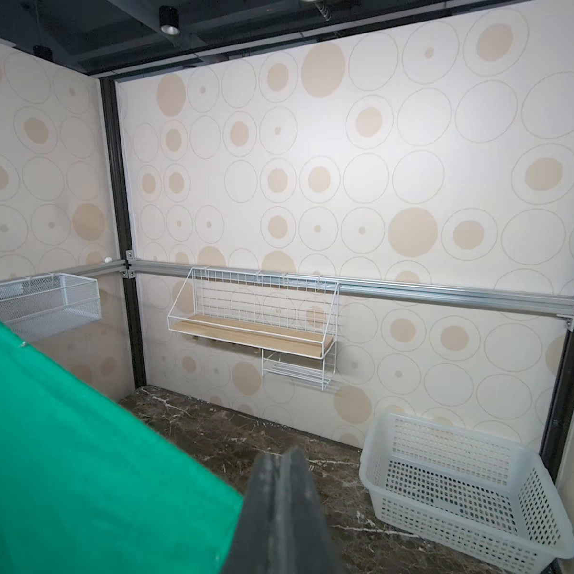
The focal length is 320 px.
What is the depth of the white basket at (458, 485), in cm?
70.8
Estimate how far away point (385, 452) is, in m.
0.80
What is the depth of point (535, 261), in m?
0.65
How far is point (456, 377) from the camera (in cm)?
75.6
